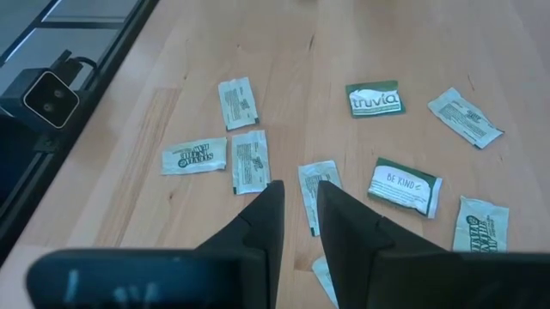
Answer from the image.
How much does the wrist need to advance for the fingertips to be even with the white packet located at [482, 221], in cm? Around 8.2 cm to go.
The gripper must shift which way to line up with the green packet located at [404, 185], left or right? Right, I think.
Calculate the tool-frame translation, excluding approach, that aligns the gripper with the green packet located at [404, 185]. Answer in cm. Move 9.5 cm right and 4.9 cm down.
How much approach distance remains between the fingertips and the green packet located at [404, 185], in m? 0.108 m more.
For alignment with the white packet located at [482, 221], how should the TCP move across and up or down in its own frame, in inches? Go 5.8 in right and 2.6 in down.
